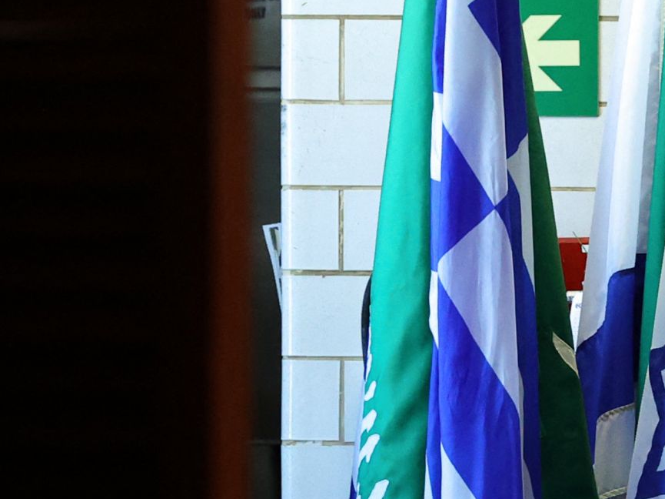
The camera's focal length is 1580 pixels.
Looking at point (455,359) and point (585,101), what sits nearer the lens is point (455,359).
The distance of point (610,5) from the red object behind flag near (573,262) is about 0.38 meters.
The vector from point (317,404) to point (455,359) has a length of 0.62 meters.
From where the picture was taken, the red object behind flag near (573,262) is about 2.24 meters away.
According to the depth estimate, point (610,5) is 2.28 meters from the camera.
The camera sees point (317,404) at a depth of 2.26 meters.
